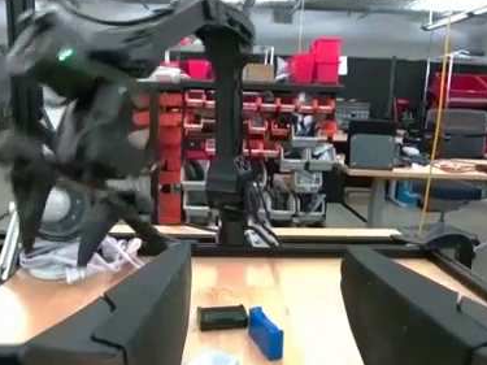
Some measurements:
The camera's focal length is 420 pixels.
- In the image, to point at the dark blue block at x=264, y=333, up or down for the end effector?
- Head down to aim at the dark blue block at x=264, y=333.
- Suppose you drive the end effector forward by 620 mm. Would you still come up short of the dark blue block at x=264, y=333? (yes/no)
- No
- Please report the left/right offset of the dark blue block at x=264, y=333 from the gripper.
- It comes to 36 mm to the right.
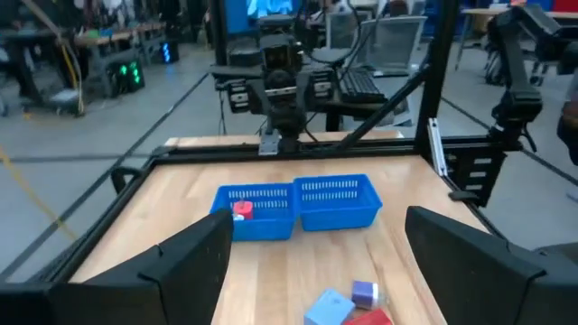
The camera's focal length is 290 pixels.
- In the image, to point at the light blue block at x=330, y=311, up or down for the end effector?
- Head down to aim at the light blue block at x=330, y=311.
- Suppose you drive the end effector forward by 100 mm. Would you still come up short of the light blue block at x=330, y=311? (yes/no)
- Yes
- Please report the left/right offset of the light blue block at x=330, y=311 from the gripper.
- It comes to 39 mm to the right.
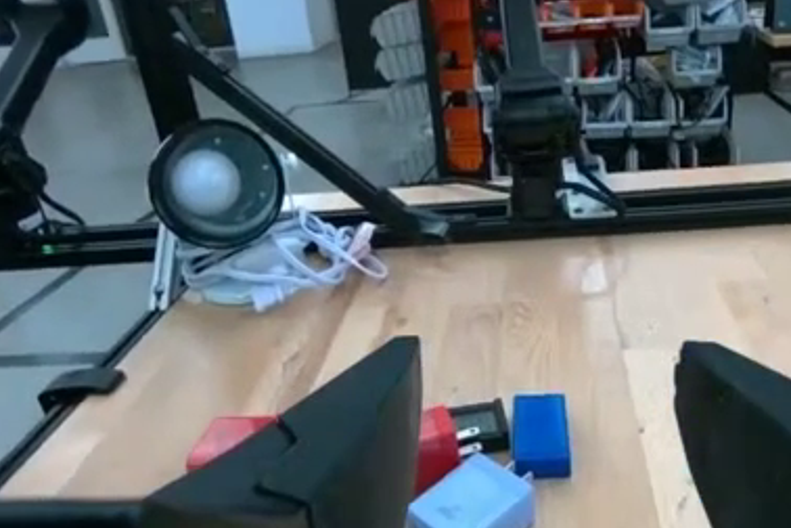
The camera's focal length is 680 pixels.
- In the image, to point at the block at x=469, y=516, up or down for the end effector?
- Head down to aim at the block at x=469, y=516.
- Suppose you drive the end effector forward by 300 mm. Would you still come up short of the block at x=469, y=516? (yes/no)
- No
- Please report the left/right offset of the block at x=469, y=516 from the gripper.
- It comes to 16 mm to the left.
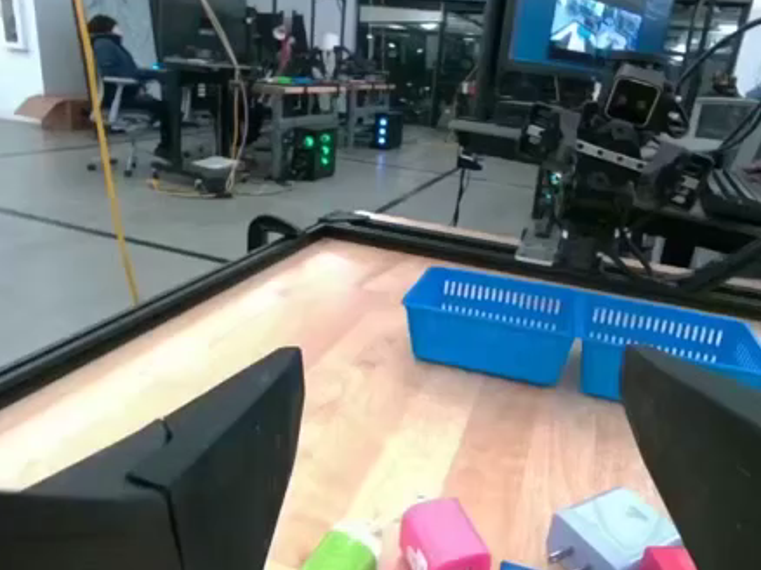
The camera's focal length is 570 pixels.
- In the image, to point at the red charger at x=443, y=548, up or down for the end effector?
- Head down to aim at the red charger at x=443, y=548.
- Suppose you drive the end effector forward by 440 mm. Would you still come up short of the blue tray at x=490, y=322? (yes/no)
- No
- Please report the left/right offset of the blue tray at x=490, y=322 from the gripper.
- It comes to 57 mm to the right.
